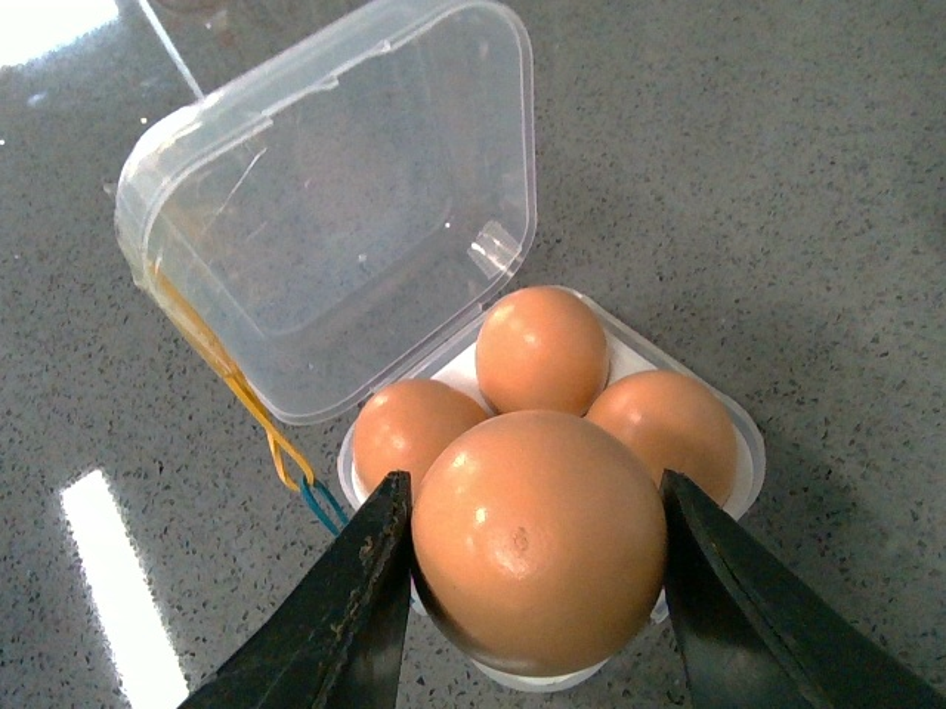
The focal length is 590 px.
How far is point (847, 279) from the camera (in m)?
0.225
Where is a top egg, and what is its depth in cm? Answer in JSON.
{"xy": [543, 358], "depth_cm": 16.9}
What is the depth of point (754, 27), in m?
0.330
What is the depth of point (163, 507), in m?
0.228
